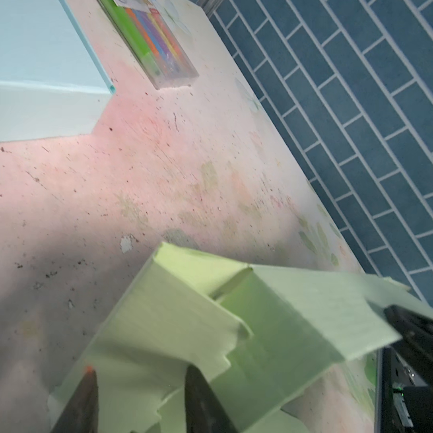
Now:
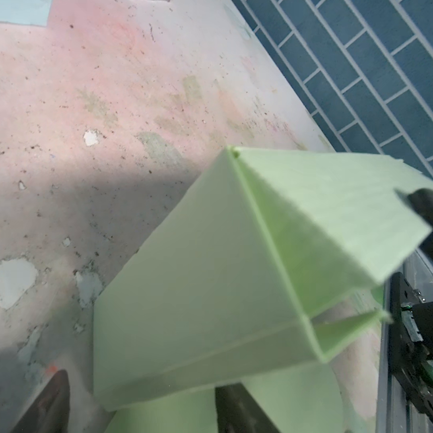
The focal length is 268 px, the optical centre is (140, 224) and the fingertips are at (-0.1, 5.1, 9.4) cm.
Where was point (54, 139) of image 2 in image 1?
[96, 251]
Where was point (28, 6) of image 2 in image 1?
[79, 123]
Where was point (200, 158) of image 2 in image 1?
[216, 248]
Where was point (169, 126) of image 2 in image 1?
[190, 219]
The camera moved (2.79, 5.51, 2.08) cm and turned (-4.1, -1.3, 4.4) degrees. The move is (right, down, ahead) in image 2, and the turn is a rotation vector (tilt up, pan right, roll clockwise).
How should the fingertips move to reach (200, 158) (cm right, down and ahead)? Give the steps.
Match in image 1: (216, 248)
Lens distortion: small, but non-square pixels can throw off triangulation
Depth ≈ 24.8 cm
Right of the camera ≈ 5.6 cm
Down from the camera ≈ -5.8 cm
From the fingertips = (right, down, depth) − fingertips = (5.6, -5.8, 24.8) − (-0.1, 5.1, 9.4) = (5.7, -10.9, 15.4) cm
Between the fingers? no
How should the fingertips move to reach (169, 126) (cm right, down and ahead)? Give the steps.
Match in image 1: (190, 219)
Lens distortion: small, but non-square pixels can throw off triangulation
Depth ≈ 24.0 cm
Right of the camera ≈ 2.6 cm
Down from the camera ≈ -8.2 cm
From the fingertips = (right, down, depth) − fingertips = (2.6, -8.2, 24.0) − (-0.1, 5.1, 9.4) = (2.7, -13.3, 14.6) cm
Between the fingers? no
